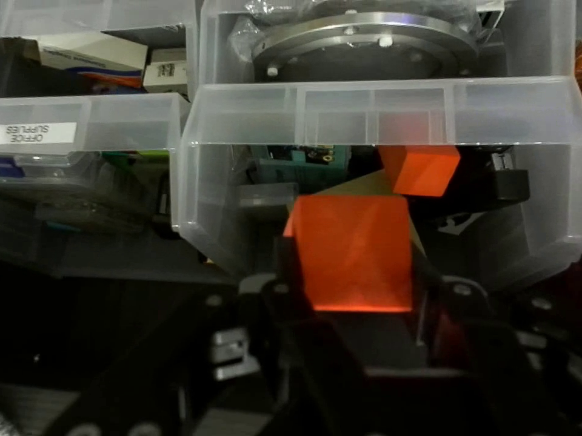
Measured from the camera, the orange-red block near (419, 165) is 30.4cm away.
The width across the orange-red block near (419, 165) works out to 4.7cm.
